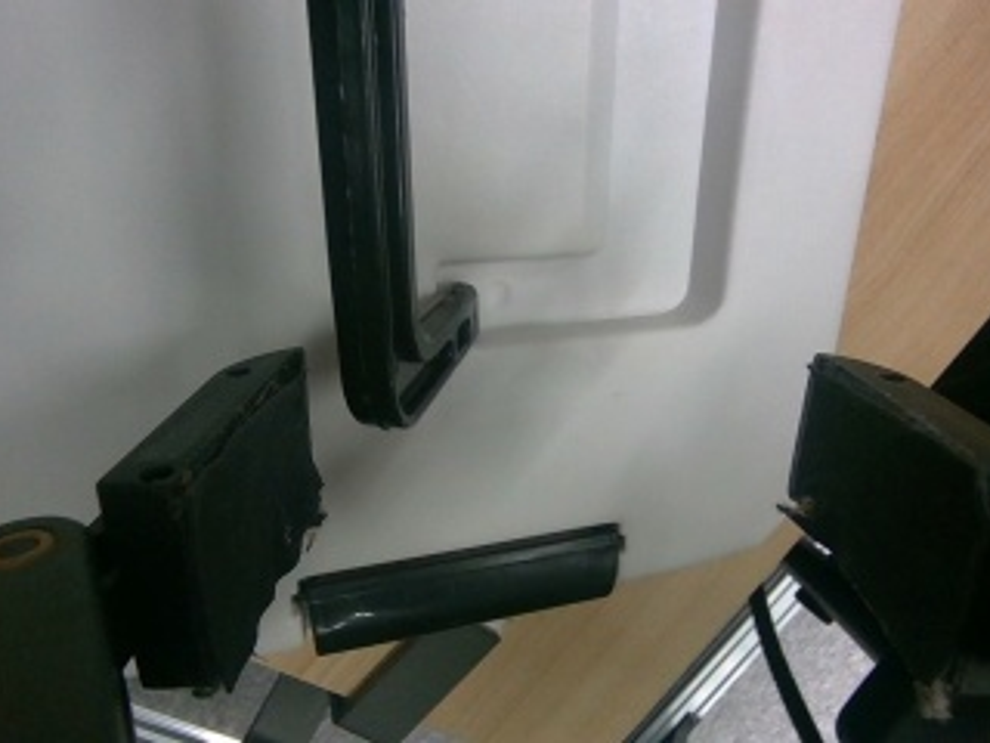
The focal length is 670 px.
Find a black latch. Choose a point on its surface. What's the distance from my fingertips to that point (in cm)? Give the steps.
Where the fingertips would meet: pixel (549, 416), depth ≈ 11.4 cm
Black latch: pixel (456, 586), depth ≈ 13.7 cm
Forward = object depth - fingertip depth = 13.7 - 11.4 = 2.3 cm
Right of the fingertips ≈ -1.7 cm
Down from the fingertips ≈ 3.6 cm
Distance = sqrt(forward^2 + right^2 + down^2) = sqrt(2.3^2 + (-1.7)^2 + 3.6^2) = 4.6 cm
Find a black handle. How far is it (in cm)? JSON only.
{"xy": [378, 233], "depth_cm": 6.6}
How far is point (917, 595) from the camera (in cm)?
7.8
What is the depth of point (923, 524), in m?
0.08
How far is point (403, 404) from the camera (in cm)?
8.2
